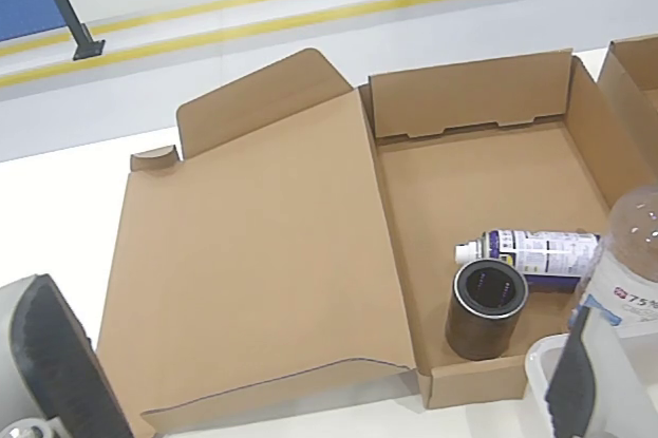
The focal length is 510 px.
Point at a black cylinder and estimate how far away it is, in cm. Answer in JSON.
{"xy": [487, 293], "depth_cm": 37.1}
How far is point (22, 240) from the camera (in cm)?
53.7
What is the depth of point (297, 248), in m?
0.43
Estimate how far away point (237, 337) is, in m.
0.40
